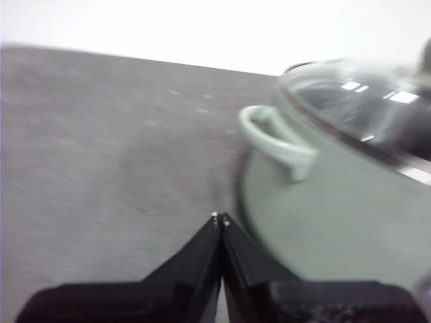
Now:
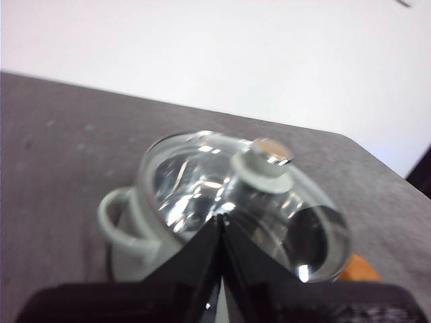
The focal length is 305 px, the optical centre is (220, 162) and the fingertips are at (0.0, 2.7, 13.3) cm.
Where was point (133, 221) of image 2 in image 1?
[278, 133]
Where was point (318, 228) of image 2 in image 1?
out of view
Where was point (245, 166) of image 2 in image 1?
[422, 70]
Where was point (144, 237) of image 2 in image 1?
[296, 145]
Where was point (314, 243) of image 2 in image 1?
out of view
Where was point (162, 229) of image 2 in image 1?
[322, 133]
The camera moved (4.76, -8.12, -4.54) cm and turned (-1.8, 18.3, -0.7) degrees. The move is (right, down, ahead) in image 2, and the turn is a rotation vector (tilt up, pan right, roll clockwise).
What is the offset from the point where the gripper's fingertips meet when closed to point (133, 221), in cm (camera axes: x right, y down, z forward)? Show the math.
Match in image 1: (278, 133)
Lens distortion: small
Without the rotation = (278, 133) rotated by (1.8, -18.3, 0.7) degrees = (180, 124)
Parallax in y = 124 - 221 = -97 px
Pixels from centre = 124 - 162 = -38 px
Depth = (focal length × move down - pixels from centre × move ahead) / parallax = (305 × (-8.12) - (-38) × (-4.54)) / (-97) = (-2476.6 - 172.52) / (-97) = -2649.12 / (-97) = 27.3 cm
Right of the camera = (x - centre x) × depth / focal length = (133 - 220) × 27.3 / 305 = -7.8 cm
Down from the camera = (y - centre y) × depth / focal length = (221 - 162) × 27.3 / 305 = 5.3 cm
From the fingertips = (right, down, depth) - fingertips = (-7.8, 5.3, 27.3) - (0.0, 2.7, 13.3) = (-7.8, 2.6, 14.0) cm
Is that point where the fingertips would close? no
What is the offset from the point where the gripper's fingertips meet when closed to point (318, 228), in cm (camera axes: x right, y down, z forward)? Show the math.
Match in image 1: out of view, so can't triangulate
Estimated depth ≈ 36.8 cm
Right of the camera = (x - centre x) × depth / focal length = (318 - 220) × 36.8 / 305 = 11.8 cm
Down from the camera = (y - centre y) × depth / focal length = (228 - 162) × 36.8 / 305 = 8.0 cm
From the fingertips = (right, down, depth) - fingertips = (11.8, 8.0, 36.8) - (0.0, 2.7, 13.3) = (11.8, 5.3, 23.5) cm
Is that point where the fingertips would close? no
